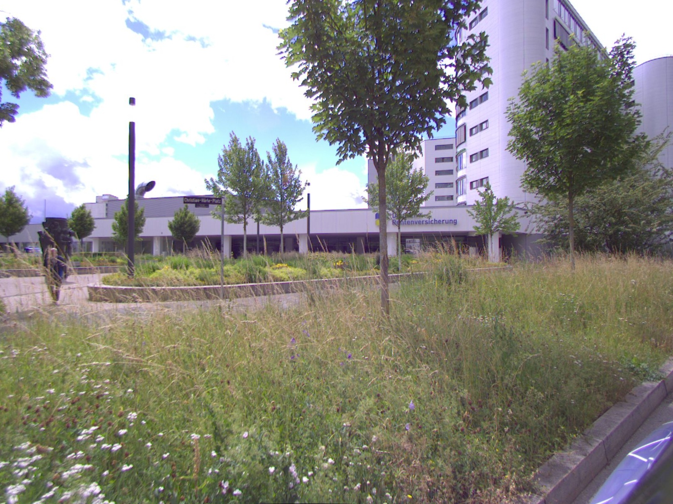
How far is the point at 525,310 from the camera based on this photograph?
6490 mm

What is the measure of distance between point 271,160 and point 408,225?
2288 centimetres

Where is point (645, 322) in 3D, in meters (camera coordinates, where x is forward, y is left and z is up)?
(6.59, -4.58, -1.01)

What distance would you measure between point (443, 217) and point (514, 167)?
37.3 feet

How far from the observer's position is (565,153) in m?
11.2

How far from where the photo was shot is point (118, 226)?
111 feet

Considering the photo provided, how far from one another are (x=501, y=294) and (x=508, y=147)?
6.48 m

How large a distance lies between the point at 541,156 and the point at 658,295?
5856 mm

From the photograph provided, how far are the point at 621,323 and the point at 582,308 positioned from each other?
1.64 ft

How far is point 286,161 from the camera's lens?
76.2 feet

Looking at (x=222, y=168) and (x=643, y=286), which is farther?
(x=222, y=168)

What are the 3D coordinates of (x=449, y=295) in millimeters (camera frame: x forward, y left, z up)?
(7940, -2085, -781)

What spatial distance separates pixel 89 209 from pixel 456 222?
34.4 meters

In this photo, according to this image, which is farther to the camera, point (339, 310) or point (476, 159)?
point (476, 159)

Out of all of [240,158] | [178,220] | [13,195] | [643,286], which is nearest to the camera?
[643,286]

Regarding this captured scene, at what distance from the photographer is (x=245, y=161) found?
19573mm

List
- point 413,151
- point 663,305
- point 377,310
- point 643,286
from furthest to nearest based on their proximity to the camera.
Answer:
1. point 643,286
2. point 663,305
3. point 377,310
4. point 413,151

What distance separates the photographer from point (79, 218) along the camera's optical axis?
35052mm

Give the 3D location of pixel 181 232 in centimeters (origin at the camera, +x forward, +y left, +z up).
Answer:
(4104, 1563, 187)

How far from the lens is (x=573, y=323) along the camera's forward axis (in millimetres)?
6521

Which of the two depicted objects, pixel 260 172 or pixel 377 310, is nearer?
pixel 377 310

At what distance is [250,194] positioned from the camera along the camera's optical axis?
65.3 ft

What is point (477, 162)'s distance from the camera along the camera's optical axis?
172ft
